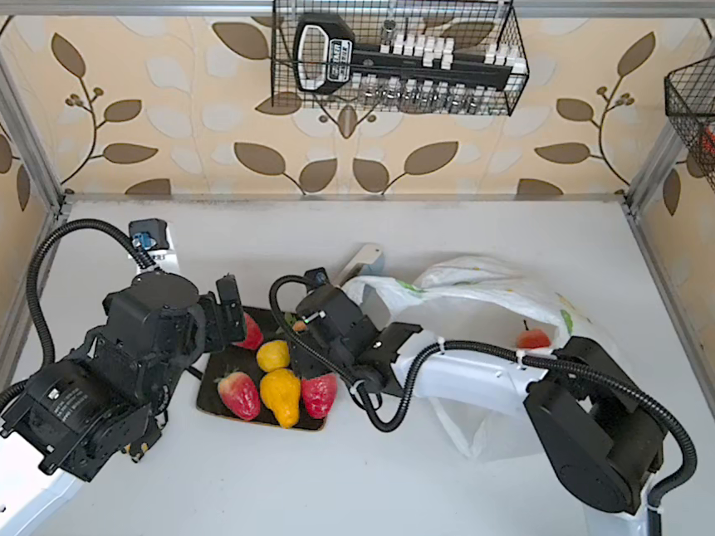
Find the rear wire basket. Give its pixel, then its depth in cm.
(329, 52), 85.0 cm
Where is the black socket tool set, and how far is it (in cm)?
(428, 70), 83.6 cm
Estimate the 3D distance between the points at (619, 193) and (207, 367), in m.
0.899
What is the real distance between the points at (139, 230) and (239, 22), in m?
0.542
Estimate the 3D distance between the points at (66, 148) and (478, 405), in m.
0.934
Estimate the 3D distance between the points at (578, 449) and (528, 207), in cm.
80.4
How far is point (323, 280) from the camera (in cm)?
84.6
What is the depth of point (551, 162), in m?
1.197
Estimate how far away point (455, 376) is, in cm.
60.5
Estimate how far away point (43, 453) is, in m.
0.441
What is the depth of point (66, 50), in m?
1.018
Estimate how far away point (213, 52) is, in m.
1.019
